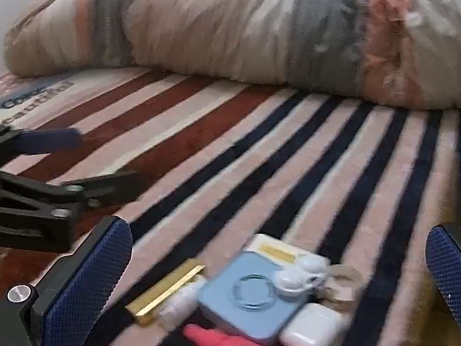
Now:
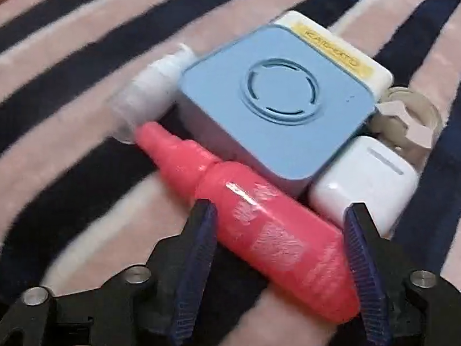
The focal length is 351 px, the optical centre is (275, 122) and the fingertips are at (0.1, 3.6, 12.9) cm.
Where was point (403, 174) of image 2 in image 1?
[333, 319]
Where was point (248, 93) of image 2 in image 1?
[235, 298]
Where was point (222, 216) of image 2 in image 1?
out of view
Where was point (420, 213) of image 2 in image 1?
[353, 336]
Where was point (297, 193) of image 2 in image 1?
[271, 343]
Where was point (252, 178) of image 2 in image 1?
[244, 341]
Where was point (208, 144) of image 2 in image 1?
[219, 327]
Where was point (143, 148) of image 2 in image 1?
[188, 338]
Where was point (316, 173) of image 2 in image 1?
[279, 331]
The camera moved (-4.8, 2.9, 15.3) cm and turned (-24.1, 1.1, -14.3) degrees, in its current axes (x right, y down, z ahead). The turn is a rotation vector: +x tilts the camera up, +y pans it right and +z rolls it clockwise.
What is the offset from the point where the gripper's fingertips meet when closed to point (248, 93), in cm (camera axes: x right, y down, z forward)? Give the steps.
Match in image 1: (235, 298)
Lens distortion: too large to triangulate
Depth ≈ 16.3 cm
Right of the camera = (x - centre x) · depth / focal length = (248 - 275) · 16.3 / 351 = -1.3 cm
Down from the camera = (y - centre y) · depth / focal length = (93 - 122) · 16.3 / 351 = -1.3 cm
Offset = (right, down, depth) - fingertips = (-1.3, -1.3, 16.3) - (0.1, 3.6, 12.9) = (-1.4, -4.9, 3.4) cm
Between the fingers? no
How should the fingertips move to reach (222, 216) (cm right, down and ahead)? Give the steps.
Match in image 1: out of view, so can't triangulate
Depth ≈ 12.8 cm
Right of the camera ≈ -2.0 cm
Down from the camera ≈ 3.6 cm
Offset = (right, down, depth) - fingertips = (-2.0, 3.6, 12.8) - (0.1, 3.6, 12.9) = (-2.1, 0.0, -0.1) cm
Between the fingers? maybe
